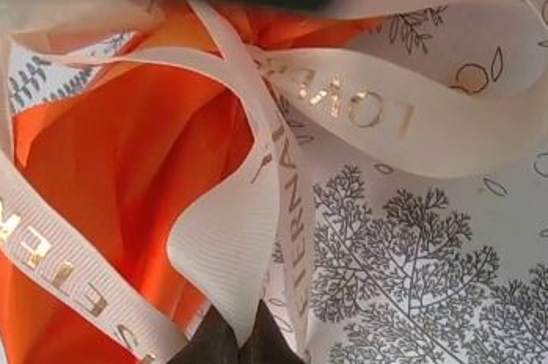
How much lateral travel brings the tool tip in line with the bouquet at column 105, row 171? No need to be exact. Just about 34mm to the left.
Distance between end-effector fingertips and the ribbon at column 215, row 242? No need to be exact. It measures 37mm.
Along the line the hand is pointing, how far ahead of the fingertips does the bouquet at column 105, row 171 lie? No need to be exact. Looks like 28mm.
